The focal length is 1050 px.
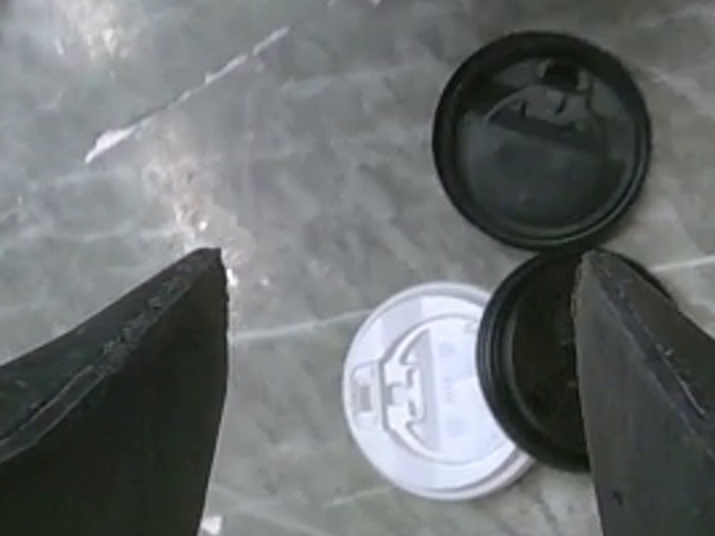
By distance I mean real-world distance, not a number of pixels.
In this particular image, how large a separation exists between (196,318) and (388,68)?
0.349 meters

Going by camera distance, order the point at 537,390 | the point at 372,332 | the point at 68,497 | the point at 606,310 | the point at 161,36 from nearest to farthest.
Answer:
the point at 68,497, the point at 606,310, the point at 537,390, the point at 372,332, the point at 161,36

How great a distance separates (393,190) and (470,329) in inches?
2.92

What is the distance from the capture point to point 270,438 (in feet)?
1.559

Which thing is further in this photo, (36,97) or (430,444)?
(36,97)

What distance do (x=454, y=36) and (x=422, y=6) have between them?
2.0 cm

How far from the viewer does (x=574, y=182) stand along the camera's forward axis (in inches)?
17.33

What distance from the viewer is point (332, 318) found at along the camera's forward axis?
47.0 cm

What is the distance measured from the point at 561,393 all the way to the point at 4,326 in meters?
0.258

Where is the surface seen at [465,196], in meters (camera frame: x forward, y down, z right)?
(0.448, -0.031, 0.046)

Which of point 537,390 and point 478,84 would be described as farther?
point 478,84

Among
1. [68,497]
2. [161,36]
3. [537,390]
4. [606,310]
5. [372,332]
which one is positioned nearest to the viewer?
[68,497]

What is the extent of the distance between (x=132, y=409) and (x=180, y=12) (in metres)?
0.407

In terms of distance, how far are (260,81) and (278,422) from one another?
0.153 metres

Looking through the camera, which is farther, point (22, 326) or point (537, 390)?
point (22, 326)

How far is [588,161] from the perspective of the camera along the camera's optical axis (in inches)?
17.29

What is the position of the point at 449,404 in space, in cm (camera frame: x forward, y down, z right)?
(43.3, 5.4, 3.8)

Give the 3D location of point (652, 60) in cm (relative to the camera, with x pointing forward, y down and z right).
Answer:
(44.3, -9.0, 12.8)

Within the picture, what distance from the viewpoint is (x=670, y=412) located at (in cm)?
9.1

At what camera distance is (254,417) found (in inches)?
18.78

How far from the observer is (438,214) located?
1.513 feet

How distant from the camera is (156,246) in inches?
19.19

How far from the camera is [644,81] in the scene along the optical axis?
443 millimetres
